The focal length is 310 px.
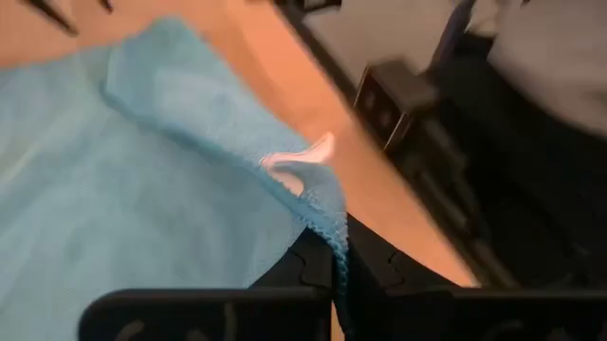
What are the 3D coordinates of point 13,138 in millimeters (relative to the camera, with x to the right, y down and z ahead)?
(-212, -25, 220)

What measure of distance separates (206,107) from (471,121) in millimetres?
397

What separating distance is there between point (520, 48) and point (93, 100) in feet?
1.941

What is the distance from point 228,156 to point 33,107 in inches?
6.57

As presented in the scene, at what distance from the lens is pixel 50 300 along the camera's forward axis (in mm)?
167

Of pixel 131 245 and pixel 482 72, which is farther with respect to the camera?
pixel 482 72

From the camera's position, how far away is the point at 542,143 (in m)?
0.429

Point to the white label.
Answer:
[317,152]

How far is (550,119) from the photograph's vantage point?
44.9 centimetres

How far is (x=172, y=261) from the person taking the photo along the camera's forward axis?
0.595 ft

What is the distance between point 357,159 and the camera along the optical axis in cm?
22.1

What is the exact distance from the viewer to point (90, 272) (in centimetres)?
17.6

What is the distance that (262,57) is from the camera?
10.83 inches

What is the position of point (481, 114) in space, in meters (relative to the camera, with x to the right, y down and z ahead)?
(0.267, -0.090, 0.465)

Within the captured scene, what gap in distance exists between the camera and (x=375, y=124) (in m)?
0.209

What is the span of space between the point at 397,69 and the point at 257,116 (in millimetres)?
102

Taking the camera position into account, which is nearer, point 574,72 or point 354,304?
point 354,304

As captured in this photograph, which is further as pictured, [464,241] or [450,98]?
[450,98]
